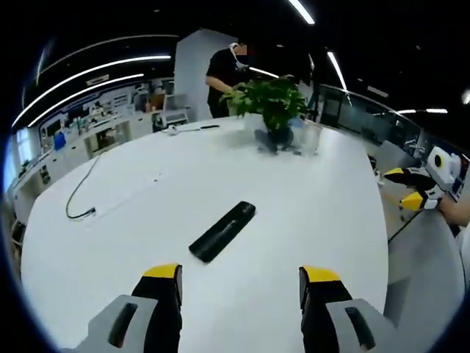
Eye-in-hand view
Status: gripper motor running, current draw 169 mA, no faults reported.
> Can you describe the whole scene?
A large white table fills most of the view, with a black elongated object, a thin cable and a leafy green plant on it. Two gripper fingers with yellow tips reach in from the bottom edge, and a person in dark clothes stands behind the table. The room beyond has a dark ceiling with bright strip lights and cluttered work surfaces.
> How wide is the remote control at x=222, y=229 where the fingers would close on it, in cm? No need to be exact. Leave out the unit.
4
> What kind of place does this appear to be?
It appears to be an indoor workspace, such as a lab or office, lit by long ceiling lights.
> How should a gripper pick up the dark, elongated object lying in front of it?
Close the jaws gently across its narrow width near the middle, then lift it straight up.
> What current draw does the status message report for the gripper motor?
The gripper motor's reported current draw is 169 mA.
